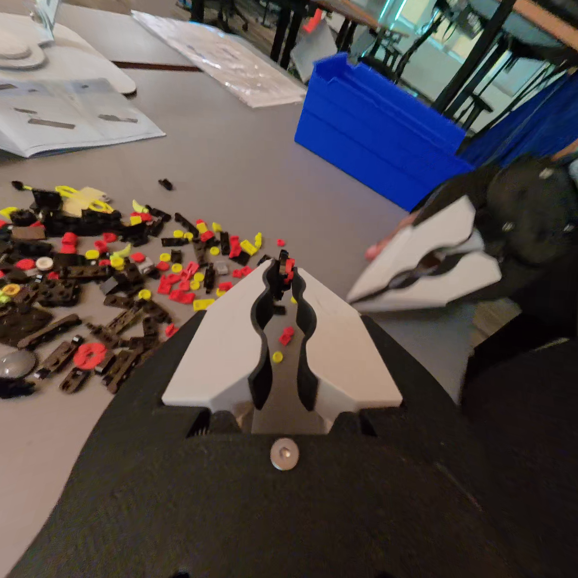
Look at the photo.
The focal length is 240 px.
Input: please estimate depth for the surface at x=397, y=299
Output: Approx. 16.6 cm
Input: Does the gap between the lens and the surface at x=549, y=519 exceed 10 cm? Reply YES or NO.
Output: YES
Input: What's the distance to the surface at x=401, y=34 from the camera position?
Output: Approx. 343.9 cm
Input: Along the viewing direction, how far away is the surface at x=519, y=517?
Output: Approx. 14.2 cm
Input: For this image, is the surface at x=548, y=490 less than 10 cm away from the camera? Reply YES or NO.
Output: NO
